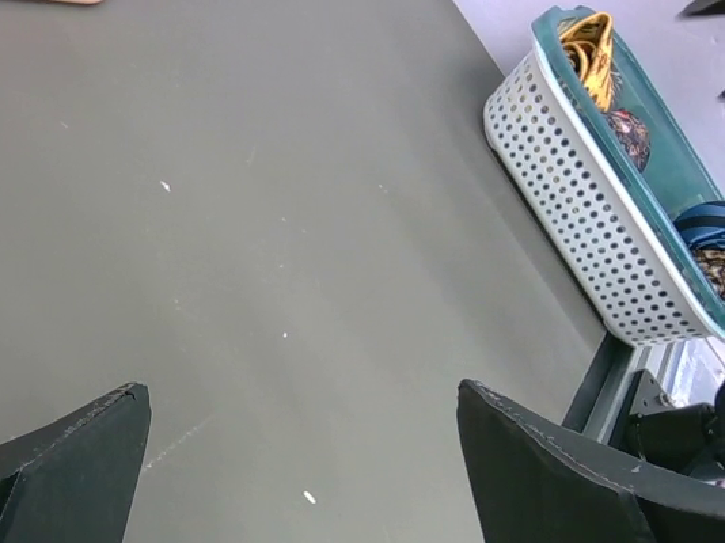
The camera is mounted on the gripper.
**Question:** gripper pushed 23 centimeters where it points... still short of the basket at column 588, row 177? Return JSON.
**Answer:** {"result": true}

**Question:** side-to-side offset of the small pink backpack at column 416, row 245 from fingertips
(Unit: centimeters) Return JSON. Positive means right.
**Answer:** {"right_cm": null}

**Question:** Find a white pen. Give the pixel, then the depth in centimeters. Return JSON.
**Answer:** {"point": null, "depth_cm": null}

